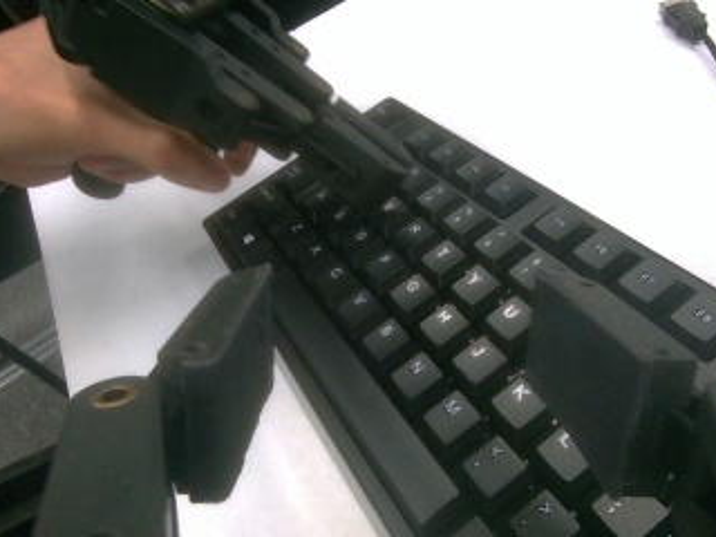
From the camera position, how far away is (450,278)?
18.7cm

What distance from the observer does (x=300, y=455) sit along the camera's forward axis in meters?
0.179

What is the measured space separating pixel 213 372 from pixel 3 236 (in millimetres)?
1379

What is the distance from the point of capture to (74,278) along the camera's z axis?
0.281 meters

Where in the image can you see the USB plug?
(681, 16)

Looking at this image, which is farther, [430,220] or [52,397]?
[52,397]

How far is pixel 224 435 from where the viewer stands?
71 mm

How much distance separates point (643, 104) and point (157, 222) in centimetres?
27.6

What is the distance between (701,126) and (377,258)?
0.549 ft

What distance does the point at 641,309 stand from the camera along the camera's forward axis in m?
0.157

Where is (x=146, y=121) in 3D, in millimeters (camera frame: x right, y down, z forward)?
(-83, -57, 189)

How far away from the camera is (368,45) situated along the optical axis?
0.363 meters

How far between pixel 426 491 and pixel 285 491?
57 millimetres

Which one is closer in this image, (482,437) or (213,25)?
(482,437)

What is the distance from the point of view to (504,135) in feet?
0.851

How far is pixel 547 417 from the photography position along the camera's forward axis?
14.4cm

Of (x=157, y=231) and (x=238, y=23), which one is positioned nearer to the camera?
(x=238, y=23)

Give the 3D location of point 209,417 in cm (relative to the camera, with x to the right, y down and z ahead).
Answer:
(-2.1, 2.1, 6.8)
